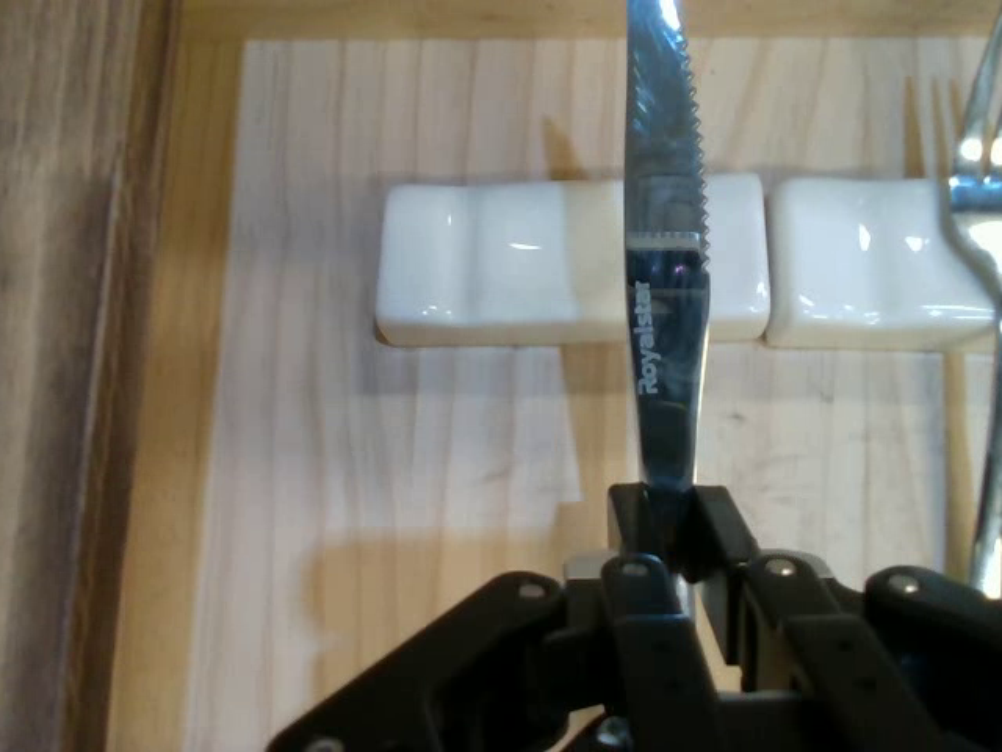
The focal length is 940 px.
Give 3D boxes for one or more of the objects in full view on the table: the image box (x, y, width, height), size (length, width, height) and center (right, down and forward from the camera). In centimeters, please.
- white ceramic cutlery rest: [767, 179, 226, 172]; [5.4, 4.4, 1.9]; [9.9, -2.9, 25.6] cm

